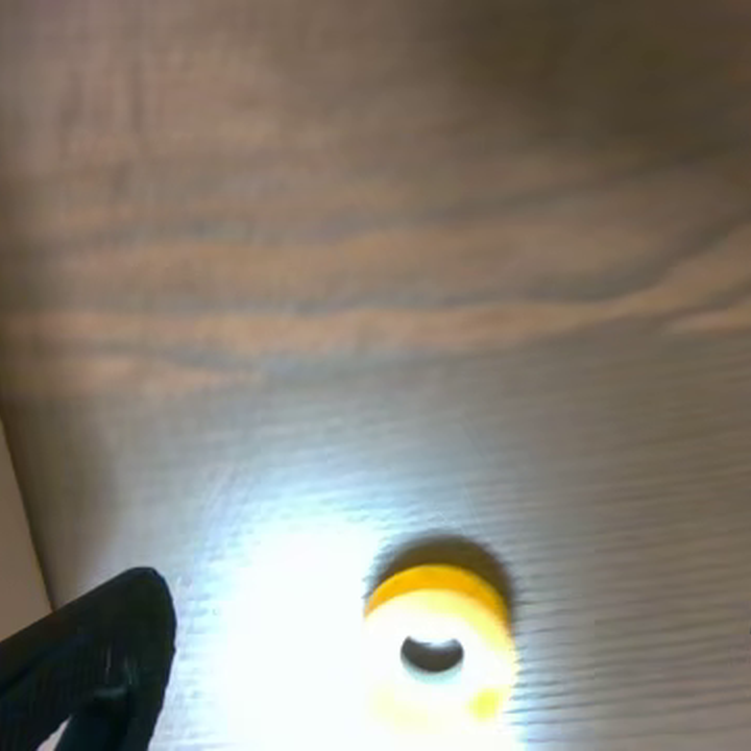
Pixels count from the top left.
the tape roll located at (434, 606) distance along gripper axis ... 10.0 cm.
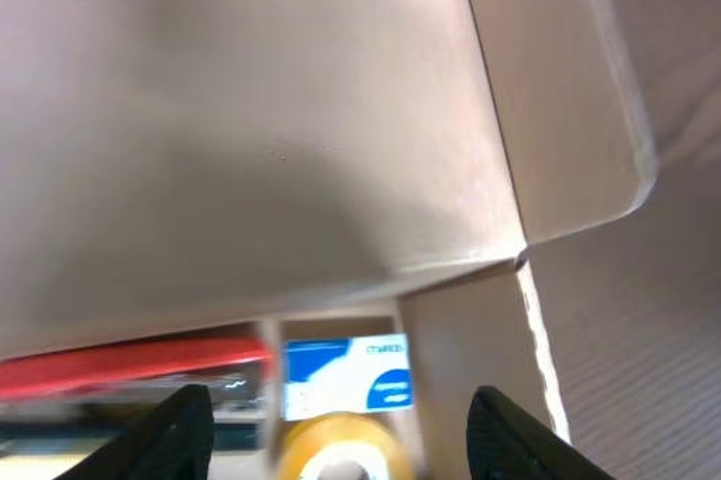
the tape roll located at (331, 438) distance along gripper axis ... 5.5 cm.
